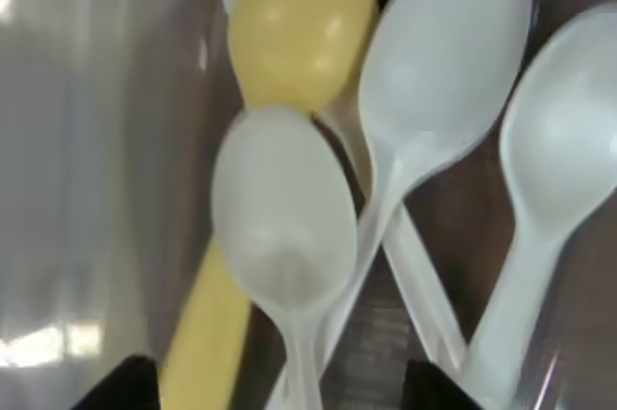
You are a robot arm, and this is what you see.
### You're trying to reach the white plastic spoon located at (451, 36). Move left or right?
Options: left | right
right

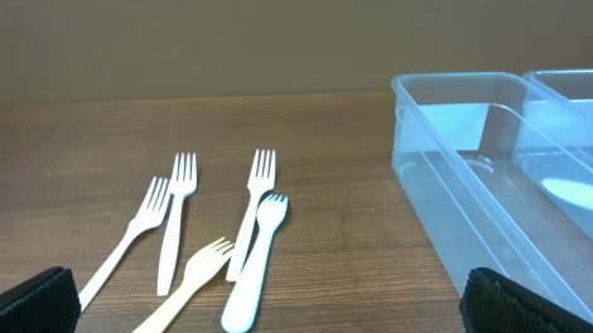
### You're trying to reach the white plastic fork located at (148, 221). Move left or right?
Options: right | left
left

